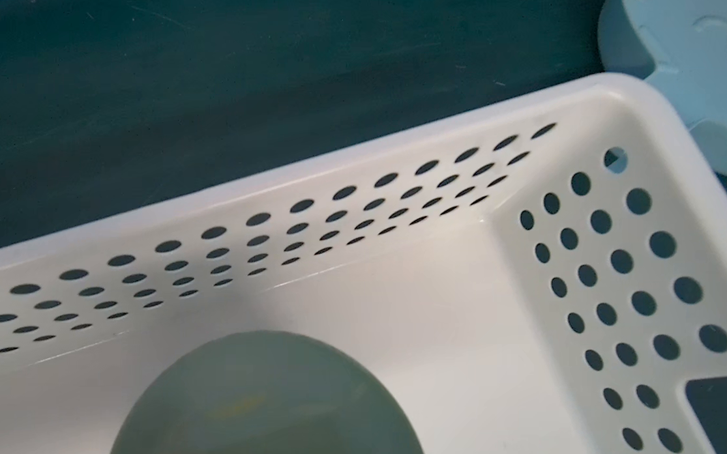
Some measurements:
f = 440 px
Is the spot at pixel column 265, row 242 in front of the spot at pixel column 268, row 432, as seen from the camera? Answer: no
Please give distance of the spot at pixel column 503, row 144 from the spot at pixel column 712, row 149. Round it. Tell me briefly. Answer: 15 cm
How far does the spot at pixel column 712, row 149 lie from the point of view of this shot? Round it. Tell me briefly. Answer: Looks like 26 cm.
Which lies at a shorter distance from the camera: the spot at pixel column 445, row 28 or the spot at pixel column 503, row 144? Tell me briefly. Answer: That's the spot at pixel column 503, row 144.
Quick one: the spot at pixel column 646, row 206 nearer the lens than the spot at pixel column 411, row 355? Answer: yes
